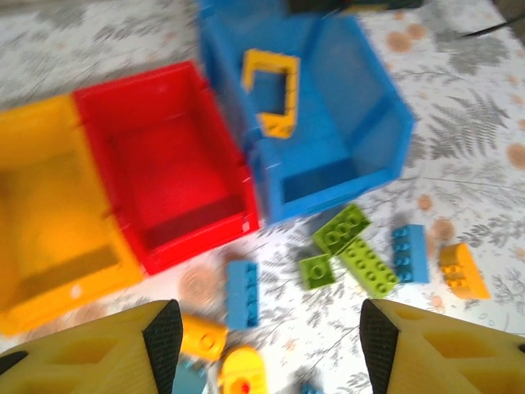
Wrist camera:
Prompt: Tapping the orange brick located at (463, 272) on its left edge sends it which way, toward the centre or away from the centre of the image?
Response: away from the centre

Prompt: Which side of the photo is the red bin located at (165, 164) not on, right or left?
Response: right

